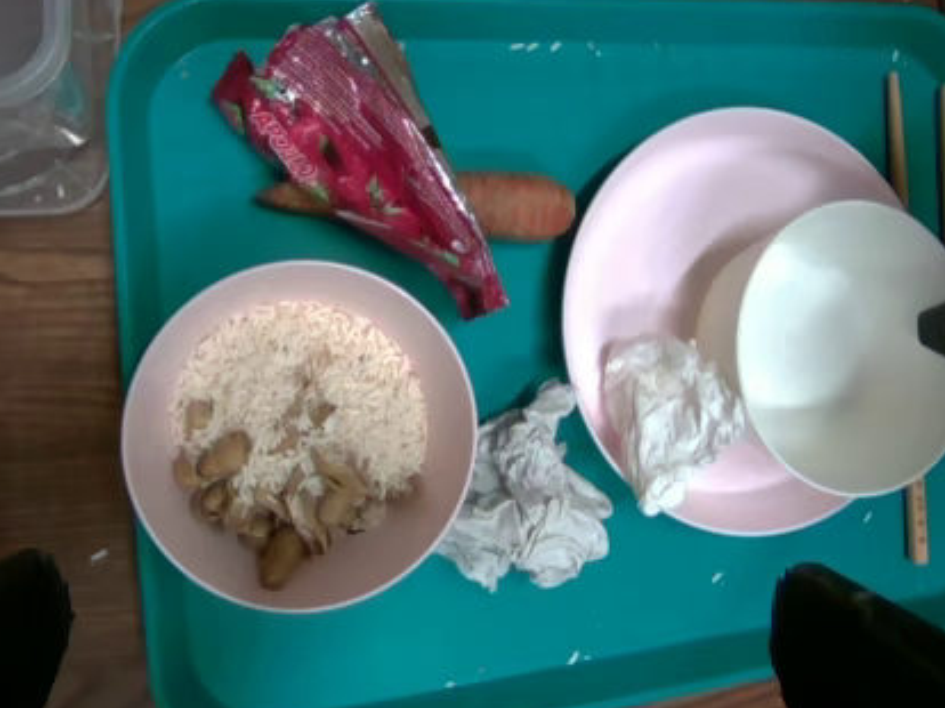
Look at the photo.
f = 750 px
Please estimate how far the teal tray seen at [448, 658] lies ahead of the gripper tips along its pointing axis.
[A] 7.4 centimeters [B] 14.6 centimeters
B
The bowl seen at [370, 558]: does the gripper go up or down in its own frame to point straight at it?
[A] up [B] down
B
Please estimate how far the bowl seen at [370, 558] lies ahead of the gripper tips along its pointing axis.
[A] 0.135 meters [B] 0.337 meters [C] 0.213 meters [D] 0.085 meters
A
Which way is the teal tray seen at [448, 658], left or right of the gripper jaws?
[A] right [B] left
A
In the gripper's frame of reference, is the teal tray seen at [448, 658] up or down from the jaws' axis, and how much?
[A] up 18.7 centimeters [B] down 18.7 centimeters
B
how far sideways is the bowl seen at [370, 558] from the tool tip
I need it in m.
left 0.018 meters
